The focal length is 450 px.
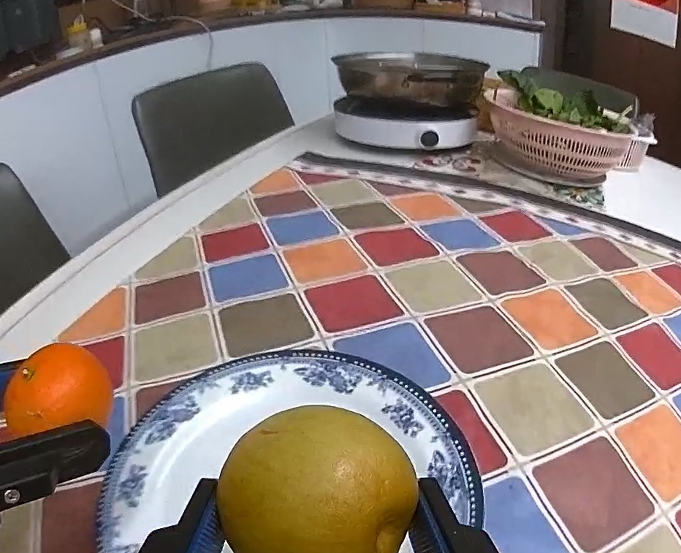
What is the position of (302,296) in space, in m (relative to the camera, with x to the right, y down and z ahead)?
(-0.032, 0.017, 0.384)

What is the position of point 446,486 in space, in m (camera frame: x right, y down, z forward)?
(0.058, 0.110, 0.218)

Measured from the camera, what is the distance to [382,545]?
3.50 inches

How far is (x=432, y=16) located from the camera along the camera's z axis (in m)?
1.575

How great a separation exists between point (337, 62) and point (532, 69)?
752mm

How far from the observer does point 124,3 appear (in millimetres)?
1230

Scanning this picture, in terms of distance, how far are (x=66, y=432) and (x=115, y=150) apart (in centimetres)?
109.3

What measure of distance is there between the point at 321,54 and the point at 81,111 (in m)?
1.122

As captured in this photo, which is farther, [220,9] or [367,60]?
[220,9]

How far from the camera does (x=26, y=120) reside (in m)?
0.770

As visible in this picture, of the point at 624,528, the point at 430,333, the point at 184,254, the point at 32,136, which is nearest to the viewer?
the point at 624,528

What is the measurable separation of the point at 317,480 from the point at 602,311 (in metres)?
0.366

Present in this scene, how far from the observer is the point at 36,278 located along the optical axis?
0.695m

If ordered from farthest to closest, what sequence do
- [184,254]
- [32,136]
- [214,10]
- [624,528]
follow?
[214,10], [32,136], [184,254], [624,528]

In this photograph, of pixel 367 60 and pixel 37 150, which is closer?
pixel 367 60

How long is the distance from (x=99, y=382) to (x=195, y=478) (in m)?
0.133

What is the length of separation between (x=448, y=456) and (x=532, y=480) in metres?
0.056

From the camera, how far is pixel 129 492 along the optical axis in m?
0.217

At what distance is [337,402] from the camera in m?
0.277

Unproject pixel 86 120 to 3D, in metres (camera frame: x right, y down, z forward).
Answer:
(-0.588, -0.404, 0.914)

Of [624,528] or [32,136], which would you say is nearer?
[624,528]

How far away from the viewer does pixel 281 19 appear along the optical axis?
1.478m

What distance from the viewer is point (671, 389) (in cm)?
28.1
